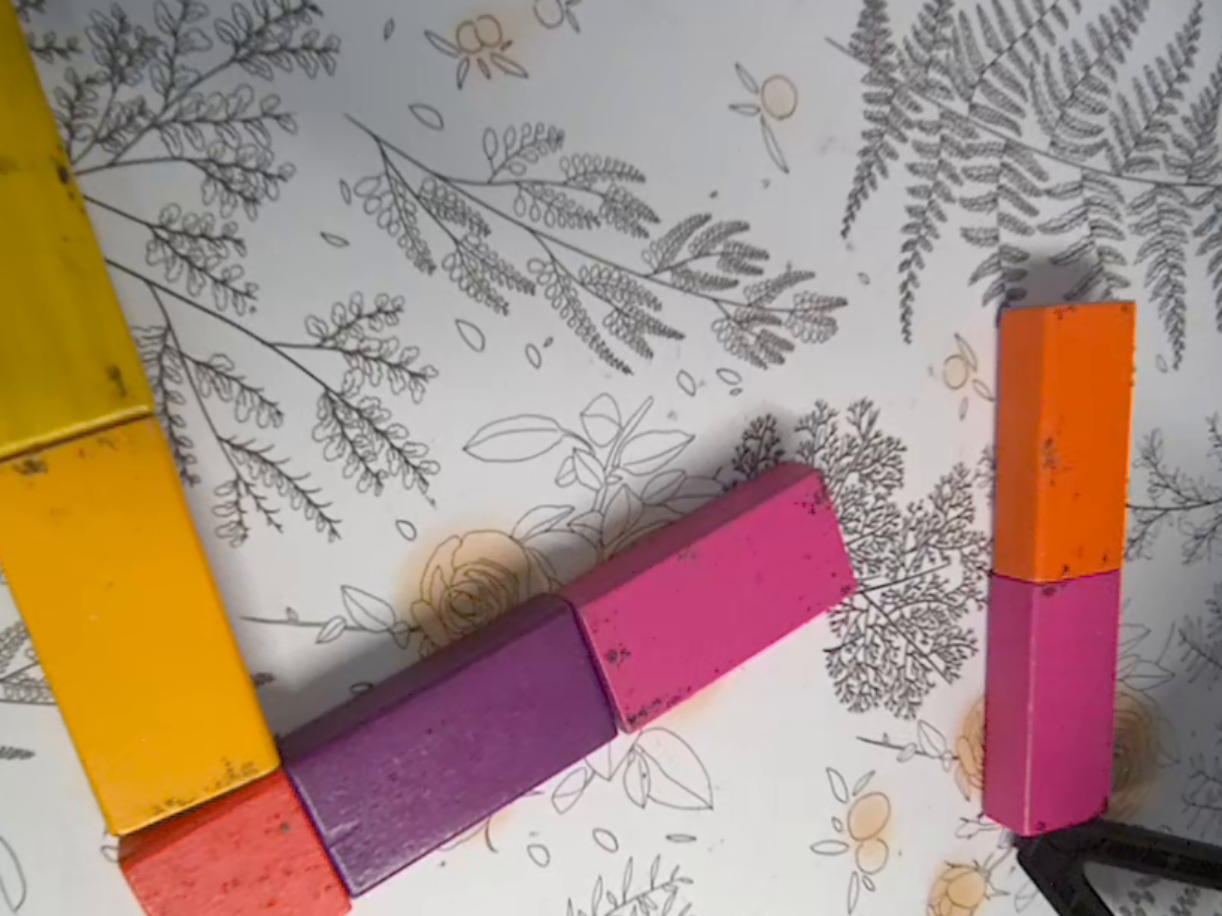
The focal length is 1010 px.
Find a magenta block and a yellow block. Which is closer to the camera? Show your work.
Magenta block: at (733, 572), depth: about 20.6 cm
Yellow block: at (85, 510), depth: about 15.8 cm
Comparison: 15.8 < 20.6
Closer to the camera: yellow block
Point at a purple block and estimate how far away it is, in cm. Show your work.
Location: (414, 758)
Edge pixels: (313, 821), (594, 662)
Apparent size = sqrt((594 - 313)^2 + (821 - 662)^2) = 323 px
True size: about 5.9 cm
Depth = focal length * true size / apparent size = 1010 * 5.9 / 323 = 18.4 cm
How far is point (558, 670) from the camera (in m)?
0.195
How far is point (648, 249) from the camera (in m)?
0.204
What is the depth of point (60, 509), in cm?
15.7
